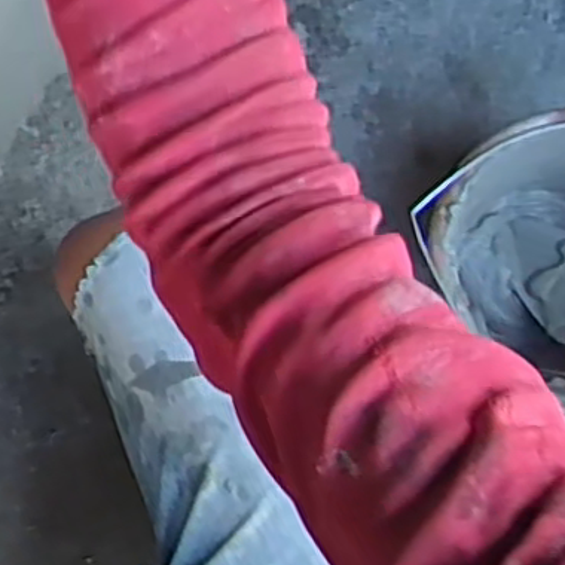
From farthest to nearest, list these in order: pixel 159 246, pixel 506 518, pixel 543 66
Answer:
1. pixel 543 66
2. pixel 159 246
3. pixel 506 518

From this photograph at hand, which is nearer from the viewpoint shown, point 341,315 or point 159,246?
point 341,315

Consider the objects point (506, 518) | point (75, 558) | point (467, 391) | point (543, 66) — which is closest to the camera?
point (506, 518)

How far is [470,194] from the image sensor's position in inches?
30.47

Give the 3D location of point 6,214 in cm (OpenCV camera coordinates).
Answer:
(-25.1, -6.2, 85.2)

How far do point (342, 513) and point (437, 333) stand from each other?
63 mm

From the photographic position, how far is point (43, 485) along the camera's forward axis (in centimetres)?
85.6

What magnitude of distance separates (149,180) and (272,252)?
57mm

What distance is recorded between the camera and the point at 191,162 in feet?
1.086

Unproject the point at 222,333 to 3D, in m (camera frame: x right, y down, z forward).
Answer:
(-0.021, 0.018, 0.324)

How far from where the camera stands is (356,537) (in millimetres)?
290

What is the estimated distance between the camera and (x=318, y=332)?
11.61 inches

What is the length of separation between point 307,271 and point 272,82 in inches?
2.76

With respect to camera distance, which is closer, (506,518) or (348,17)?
(506,518)

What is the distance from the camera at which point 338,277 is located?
0.301 meters

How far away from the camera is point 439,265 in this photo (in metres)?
0.738

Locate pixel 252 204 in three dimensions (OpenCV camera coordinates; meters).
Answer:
(-0.011, -0.027, 0.327)

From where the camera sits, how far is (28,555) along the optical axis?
0.846 m

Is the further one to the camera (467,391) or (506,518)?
(467,391)

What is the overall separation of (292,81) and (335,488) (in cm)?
14.1

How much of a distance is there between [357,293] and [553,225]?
628 mm

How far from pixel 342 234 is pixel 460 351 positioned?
0.188 feet

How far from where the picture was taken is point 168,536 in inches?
25.59
